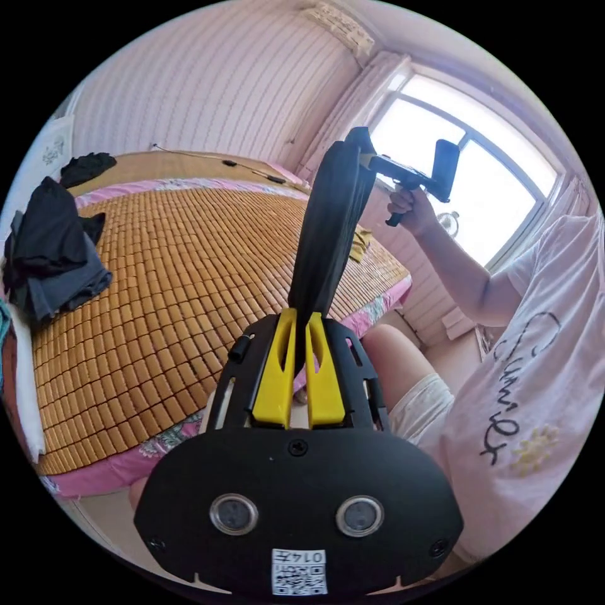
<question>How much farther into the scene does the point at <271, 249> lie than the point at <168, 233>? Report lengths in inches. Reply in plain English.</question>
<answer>6.6 inches behind.</answer>
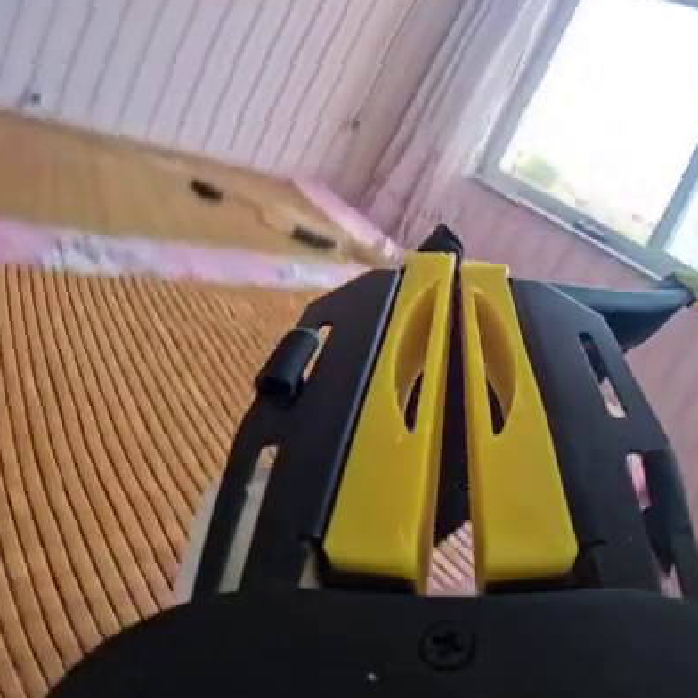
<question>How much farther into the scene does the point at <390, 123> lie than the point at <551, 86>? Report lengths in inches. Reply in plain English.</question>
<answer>13.5 inches behind.</answer>
